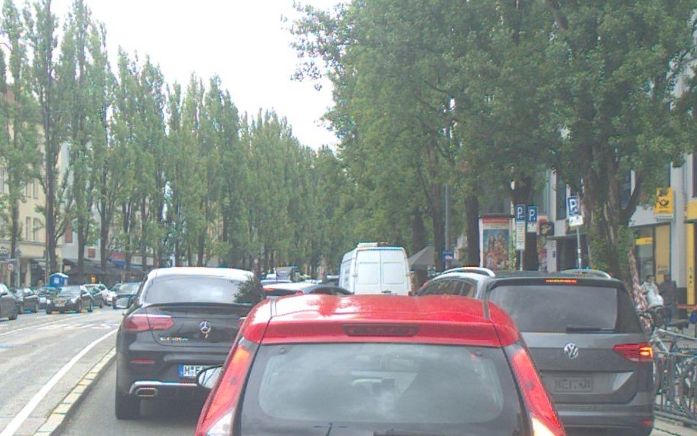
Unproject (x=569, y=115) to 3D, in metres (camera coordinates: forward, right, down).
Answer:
(28.57, 4.97, -2.19)

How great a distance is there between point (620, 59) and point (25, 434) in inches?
772

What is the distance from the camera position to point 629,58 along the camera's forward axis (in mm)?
26995

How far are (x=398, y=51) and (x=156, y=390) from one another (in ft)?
64.1

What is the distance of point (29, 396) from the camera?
47.2ft

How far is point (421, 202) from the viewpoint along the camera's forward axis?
53.9 meters

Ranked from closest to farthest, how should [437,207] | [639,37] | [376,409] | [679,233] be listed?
[376,409], [639,37], [679,233], [437,207]

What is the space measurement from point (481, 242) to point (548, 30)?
15242 millimetres

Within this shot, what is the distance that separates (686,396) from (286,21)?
21.1 meters

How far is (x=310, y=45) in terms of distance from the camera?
32.3 metres

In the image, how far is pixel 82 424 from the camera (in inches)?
492

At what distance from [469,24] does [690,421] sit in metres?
18.9

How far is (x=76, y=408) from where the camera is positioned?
43.4 feet

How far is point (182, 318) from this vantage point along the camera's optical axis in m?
12.3

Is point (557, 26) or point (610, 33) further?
point (557, 26)

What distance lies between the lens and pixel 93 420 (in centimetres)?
1280

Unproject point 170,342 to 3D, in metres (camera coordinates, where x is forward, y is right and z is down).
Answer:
(12.24, -1.79, 1.20)

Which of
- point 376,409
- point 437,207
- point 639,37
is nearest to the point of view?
point 376,409

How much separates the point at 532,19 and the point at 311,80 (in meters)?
5.85

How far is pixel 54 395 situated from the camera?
14284mm

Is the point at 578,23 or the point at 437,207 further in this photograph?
the point at 437,207

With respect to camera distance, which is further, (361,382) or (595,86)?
(595,86)

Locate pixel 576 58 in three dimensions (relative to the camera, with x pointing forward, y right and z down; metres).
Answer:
(30.30, 5.42, -3.62)
